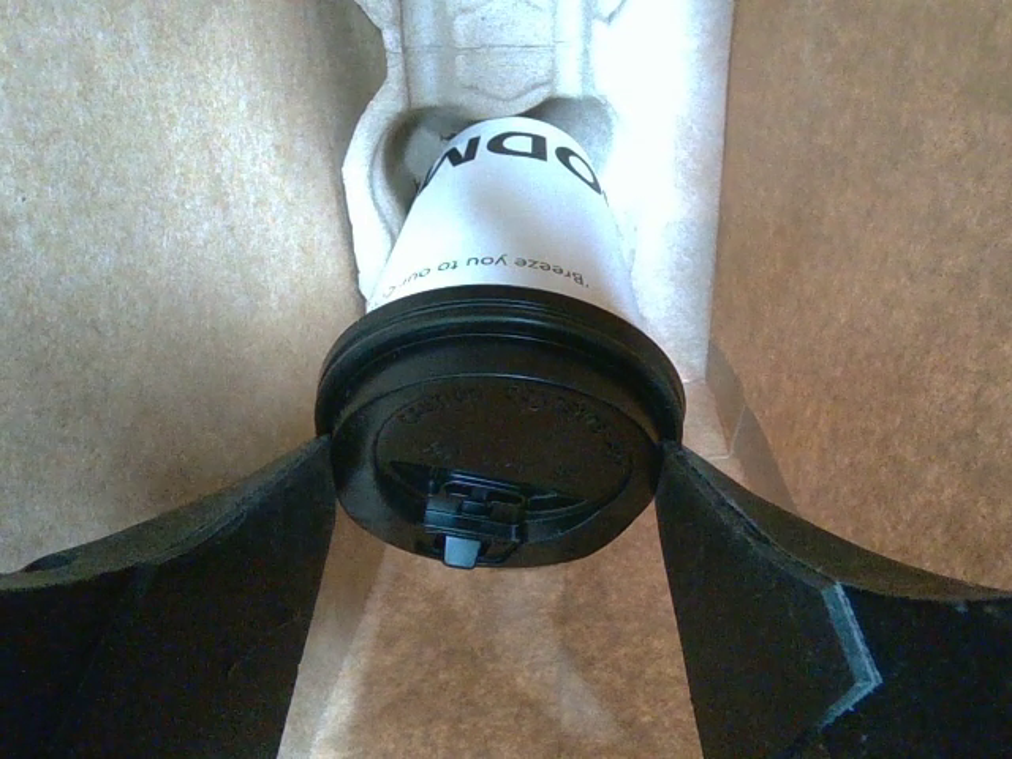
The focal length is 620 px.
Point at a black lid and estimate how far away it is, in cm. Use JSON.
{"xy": [497, 418], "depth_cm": 12.5}
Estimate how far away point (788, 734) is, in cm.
7.6
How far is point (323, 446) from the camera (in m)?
0.135
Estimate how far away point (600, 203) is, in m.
0.190
